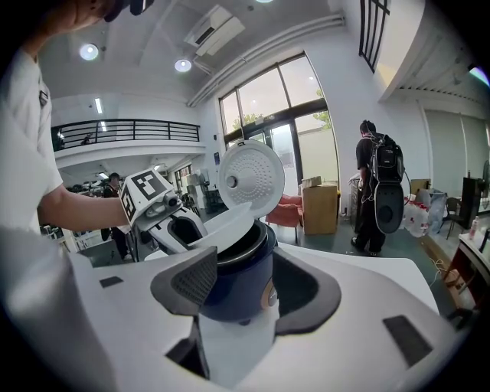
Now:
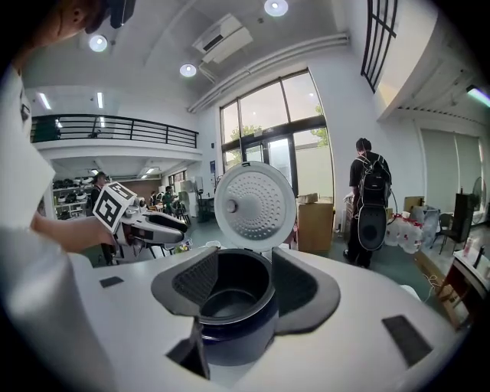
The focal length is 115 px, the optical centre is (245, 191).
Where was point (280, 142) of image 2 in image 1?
[282, 128]
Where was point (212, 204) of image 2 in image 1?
[219, 193]
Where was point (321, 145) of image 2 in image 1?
[324, 128]
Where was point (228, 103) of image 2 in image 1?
[227, 94]
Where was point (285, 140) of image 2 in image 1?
[287, 126]
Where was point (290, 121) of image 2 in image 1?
[291, 106]
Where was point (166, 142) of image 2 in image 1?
[169, 138]
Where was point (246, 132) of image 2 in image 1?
[248, 121]
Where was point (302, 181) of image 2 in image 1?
[306, 166]
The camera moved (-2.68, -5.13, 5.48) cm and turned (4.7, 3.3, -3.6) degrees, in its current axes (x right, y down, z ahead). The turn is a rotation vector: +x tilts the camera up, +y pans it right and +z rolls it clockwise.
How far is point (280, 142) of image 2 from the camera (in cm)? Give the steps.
In image 1: (282, 128)
Lens distortion: too large to triangulate
Depth ~ 302.8 cm
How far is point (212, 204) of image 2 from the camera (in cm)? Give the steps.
In image 1: (219, 193)
Lens distortion: small
Without the rotation = (219, 193) rotated by (-4.7, -3.3, 3.6) degrees = (211, 201)
Disparity in y = 201 - 204 = -3 px, too small to triangulate
Depth ~ 414.5 cm
